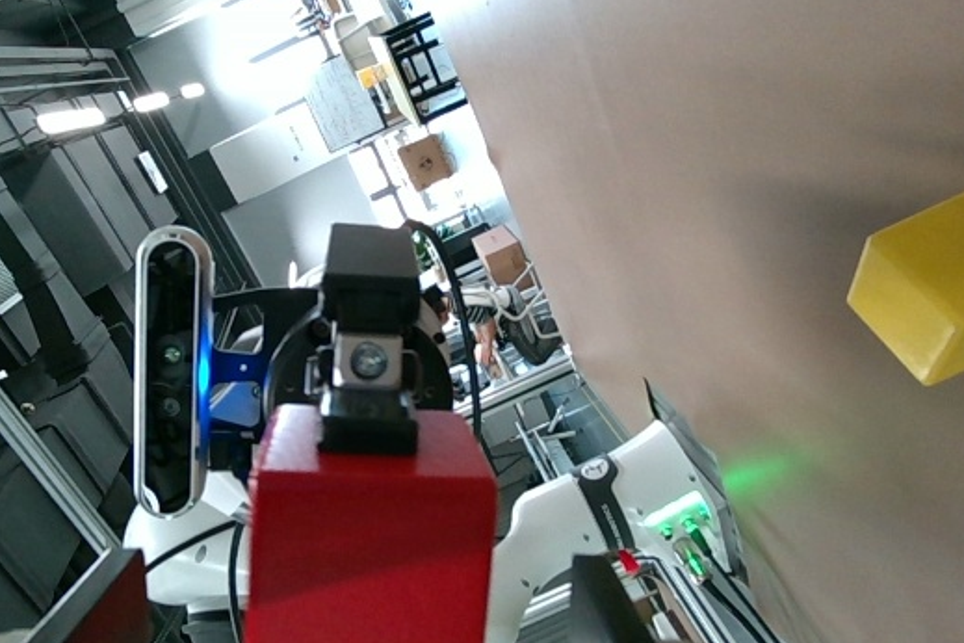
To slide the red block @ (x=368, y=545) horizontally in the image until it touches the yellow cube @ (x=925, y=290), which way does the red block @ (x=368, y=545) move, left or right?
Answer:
Right
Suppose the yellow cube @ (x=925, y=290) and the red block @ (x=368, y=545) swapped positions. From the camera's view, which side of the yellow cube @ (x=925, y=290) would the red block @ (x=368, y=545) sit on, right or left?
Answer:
Right
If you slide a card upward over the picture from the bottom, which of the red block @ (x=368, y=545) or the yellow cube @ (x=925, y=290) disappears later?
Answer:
The yellow cube
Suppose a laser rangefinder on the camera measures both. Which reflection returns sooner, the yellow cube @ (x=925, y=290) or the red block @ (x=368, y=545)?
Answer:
The red block
